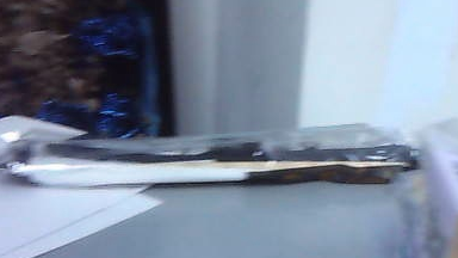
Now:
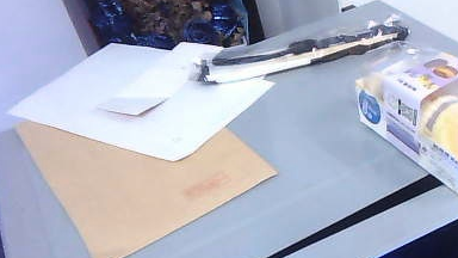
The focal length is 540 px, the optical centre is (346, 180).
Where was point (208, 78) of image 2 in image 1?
[19, 168]
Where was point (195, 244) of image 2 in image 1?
out of view
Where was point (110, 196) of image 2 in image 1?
out of view
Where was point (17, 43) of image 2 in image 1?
out of view
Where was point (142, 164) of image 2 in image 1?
out of view
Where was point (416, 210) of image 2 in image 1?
out of view
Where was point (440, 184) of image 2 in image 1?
out of view
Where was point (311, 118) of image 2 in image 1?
out of view
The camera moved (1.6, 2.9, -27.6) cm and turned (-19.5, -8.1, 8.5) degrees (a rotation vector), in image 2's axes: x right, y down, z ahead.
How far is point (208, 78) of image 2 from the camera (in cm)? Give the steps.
Match in image 1: (19, 168)
Lens distortion: small
Corrected for the turn = (19, 168) rotated by (19.5, 8.1, -8.5) degrees = (91, 27)
Shift in x = 91 - 208 = -117 px
Pixels from centre = 91 - 346 = -255 px
Depth = (focal length * move right - pixels from centre * move ahead) / shift = (540 * 1.6 - (-255) * (-27.6)) / (-117) = (864 - 7038) / (-117) = -6174 / (-117) = 52.8 cm
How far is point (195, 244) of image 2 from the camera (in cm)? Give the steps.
Match in image 1: out of view, so can't triangulate
Depth by eye: about 37.9 cm
